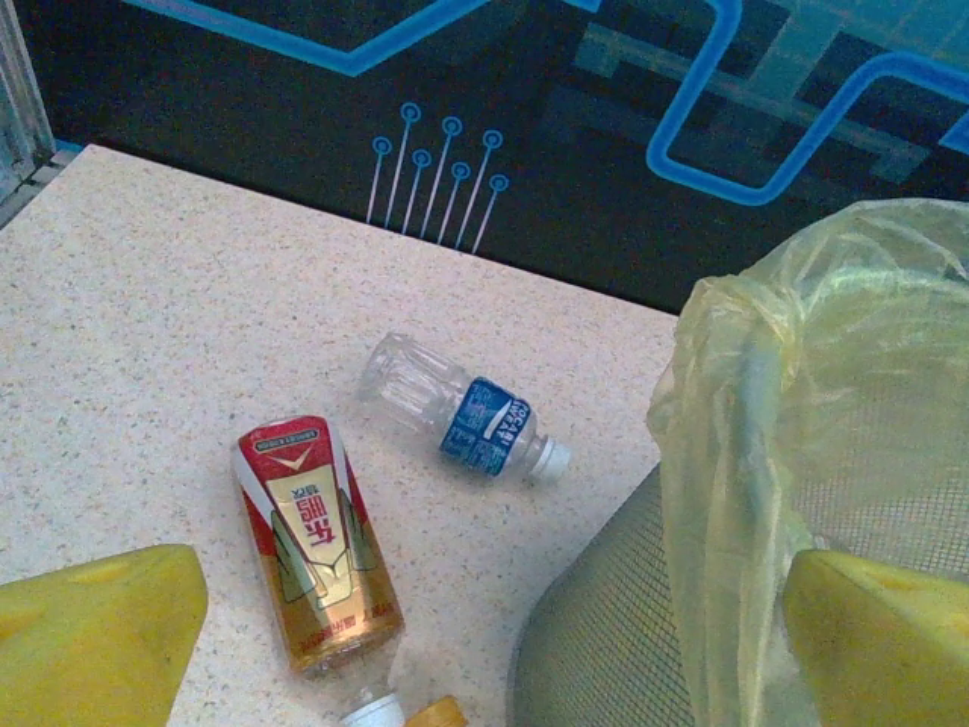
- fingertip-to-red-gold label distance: 0.25m
